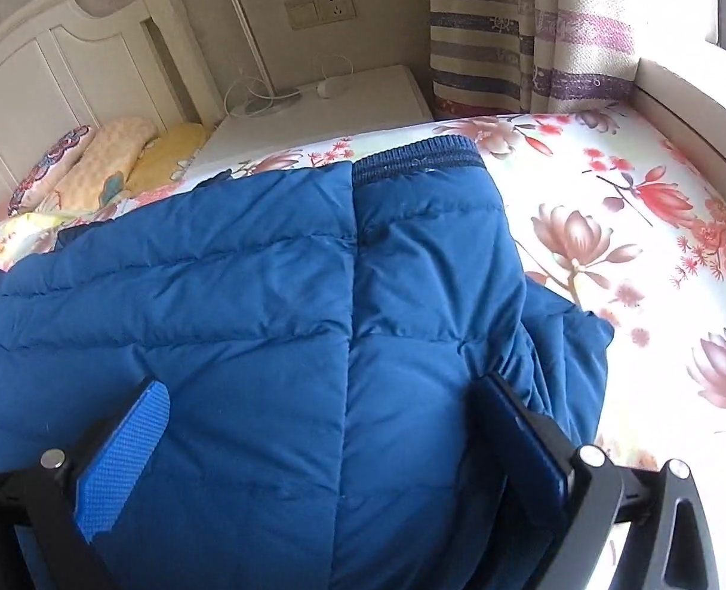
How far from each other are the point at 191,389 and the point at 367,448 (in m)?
0.07

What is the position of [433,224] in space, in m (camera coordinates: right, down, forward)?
(0.028, -0.028, 0.141)

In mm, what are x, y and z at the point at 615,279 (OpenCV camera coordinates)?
(138, -7, 165)

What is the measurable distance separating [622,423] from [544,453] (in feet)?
0.28

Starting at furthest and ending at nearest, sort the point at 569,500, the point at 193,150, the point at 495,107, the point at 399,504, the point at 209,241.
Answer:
1. the point at 193,150
2. the point at 495,107
3. the point at 209,241
4. the point at 399,504
5. the point at 569,500

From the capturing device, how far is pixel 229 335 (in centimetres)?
13.1

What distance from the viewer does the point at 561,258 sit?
0.18 m

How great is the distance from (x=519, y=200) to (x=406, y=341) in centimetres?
14.9

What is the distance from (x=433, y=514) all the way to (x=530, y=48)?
547mm

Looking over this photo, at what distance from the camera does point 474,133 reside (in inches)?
10.97

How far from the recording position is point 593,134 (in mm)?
252

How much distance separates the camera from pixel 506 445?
9.0 centimetres

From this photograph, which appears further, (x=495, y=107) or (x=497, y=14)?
(x=495, y=107)

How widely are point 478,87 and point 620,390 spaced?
63.7 centimetres

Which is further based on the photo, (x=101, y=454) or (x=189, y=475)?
(x=189, y=475)

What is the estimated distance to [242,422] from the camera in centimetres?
11.0

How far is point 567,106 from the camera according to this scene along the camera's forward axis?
0.28 m

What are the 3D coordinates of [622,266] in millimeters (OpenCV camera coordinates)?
(147, -14, 169)

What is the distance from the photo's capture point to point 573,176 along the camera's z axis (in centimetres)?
22.3

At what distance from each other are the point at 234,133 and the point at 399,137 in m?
0.62

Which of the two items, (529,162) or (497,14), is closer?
(529,162)

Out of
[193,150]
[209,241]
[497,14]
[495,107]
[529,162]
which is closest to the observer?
[209,241]

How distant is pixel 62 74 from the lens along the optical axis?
0.71m
